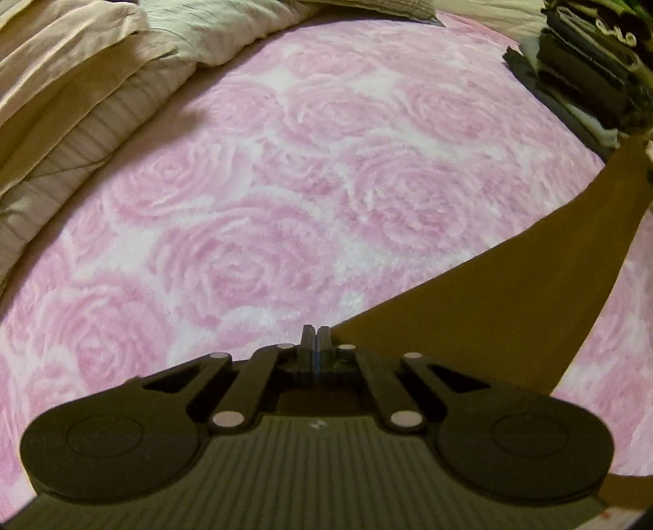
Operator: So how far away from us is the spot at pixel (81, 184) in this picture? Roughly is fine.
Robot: Around 10 inches.
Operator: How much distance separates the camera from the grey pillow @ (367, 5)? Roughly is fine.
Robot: Around 16 inches.
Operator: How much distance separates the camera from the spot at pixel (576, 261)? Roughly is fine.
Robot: Around 8 inches.
